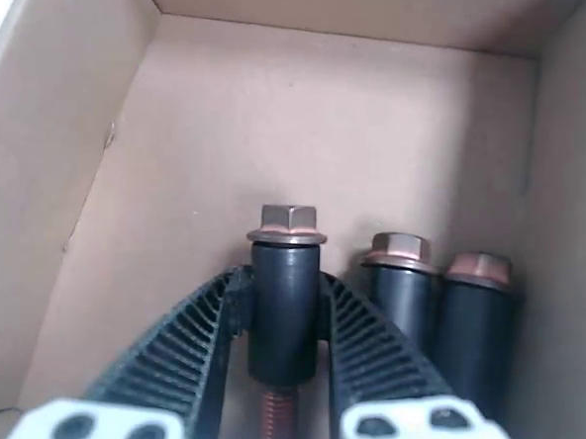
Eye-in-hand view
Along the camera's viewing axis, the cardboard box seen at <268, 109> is 0.158 m out.
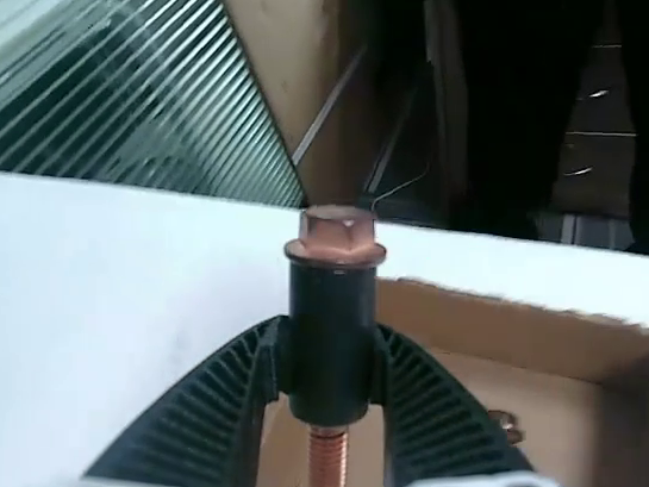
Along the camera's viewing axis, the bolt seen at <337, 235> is 0.119 m out.
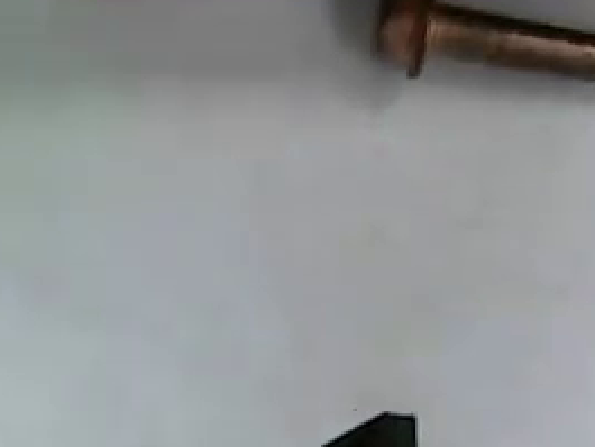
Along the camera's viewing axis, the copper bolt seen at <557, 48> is 0.202 m out.
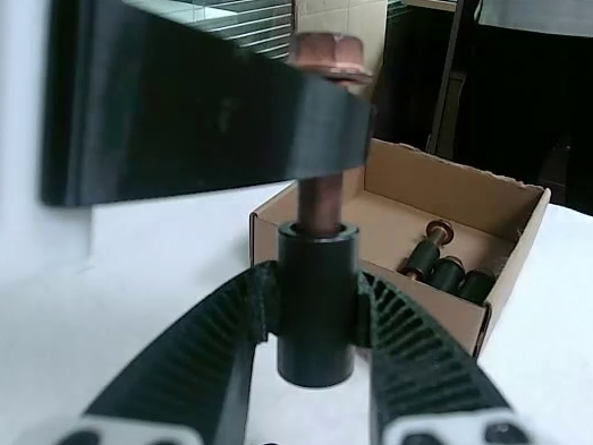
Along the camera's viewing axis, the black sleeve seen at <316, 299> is 0.126 m out.
